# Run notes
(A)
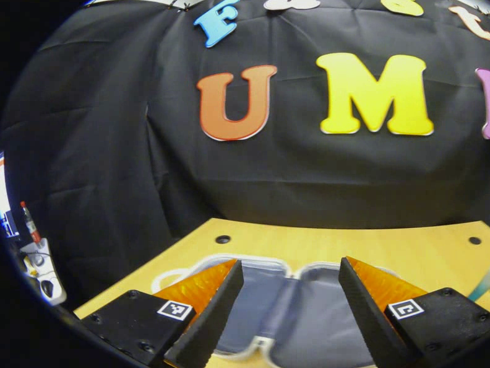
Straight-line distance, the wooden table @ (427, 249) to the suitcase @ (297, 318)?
16.1 inches.

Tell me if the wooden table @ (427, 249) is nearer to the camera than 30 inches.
Yep.

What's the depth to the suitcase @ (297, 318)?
9.5 inches.

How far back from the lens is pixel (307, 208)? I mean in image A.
22.4 inches.

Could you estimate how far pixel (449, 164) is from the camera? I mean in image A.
12.7 inches.

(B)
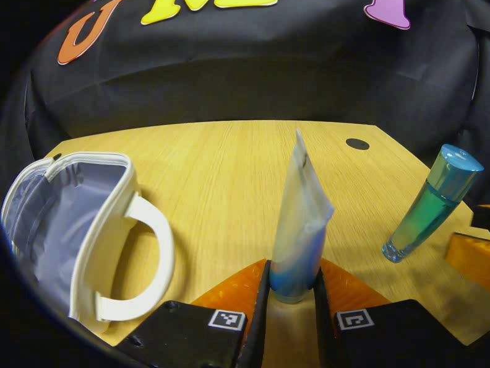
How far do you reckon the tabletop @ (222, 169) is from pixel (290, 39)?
13.1 inches.

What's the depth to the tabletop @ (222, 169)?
11.9 inches.

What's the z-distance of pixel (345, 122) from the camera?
16.8 inches.

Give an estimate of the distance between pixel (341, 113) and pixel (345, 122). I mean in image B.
1.3 inches.

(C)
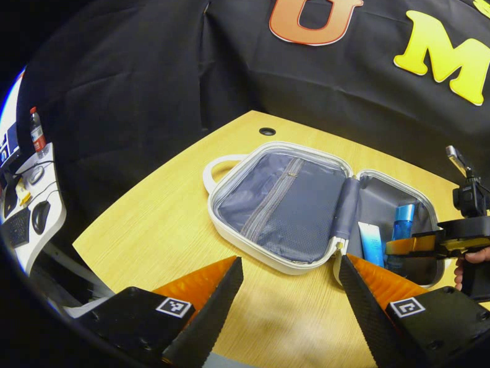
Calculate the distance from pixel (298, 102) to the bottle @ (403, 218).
20.2 inches.

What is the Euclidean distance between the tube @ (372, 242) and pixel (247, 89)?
26.1 inches.

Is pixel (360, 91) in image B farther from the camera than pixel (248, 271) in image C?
Yep.

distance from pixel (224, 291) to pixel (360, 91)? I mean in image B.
19.5 inches.

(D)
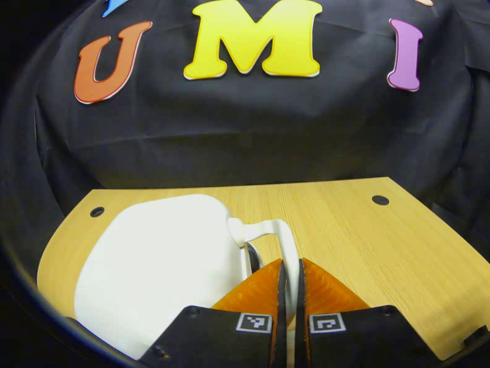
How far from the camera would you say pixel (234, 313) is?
2.6 inches.

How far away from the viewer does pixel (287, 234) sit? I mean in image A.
21.8 inches.

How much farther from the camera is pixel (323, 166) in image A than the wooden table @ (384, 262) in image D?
9.5 inches.

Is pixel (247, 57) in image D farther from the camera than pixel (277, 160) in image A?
Nope.

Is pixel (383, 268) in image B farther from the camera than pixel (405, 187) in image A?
Nope.

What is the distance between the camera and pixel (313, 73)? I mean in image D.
14.9 inches.

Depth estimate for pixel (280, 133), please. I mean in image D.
18.2 inches.

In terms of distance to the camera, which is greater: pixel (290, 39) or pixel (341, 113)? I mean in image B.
Pixel (341, 113).

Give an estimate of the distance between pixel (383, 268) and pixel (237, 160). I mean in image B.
10.7 inches.

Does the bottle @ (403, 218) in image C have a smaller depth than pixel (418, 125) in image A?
Yep.

